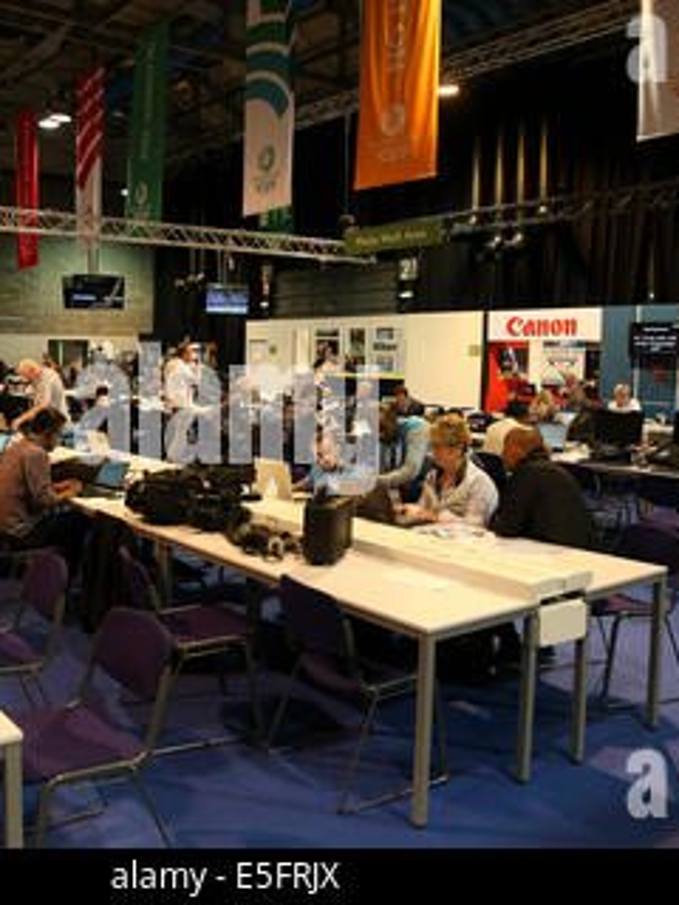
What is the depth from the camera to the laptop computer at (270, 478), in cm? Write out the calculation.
Edge pixels: (273, 459), (273, 498)
Physical size parallel to the image plane ≈ 23.5 cm
Size in the image = 498 − 459 = 39 px
Focal length ≈ 850 px
Depth = focal length × physical size / size in the image = 850 × 23.5 / 39 = 512.2 cm
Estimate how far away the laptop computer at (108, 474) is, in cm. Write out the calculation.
Edge pixels: (86, 484), (127, 484)
Physical size parallel to the image plane ≈ 27.2 cm
Size in the image = 127 − 86 = 41 px
Depth = focal length × physical size / size in the image = 850 × 27.2 / 41 = 563.9 cm
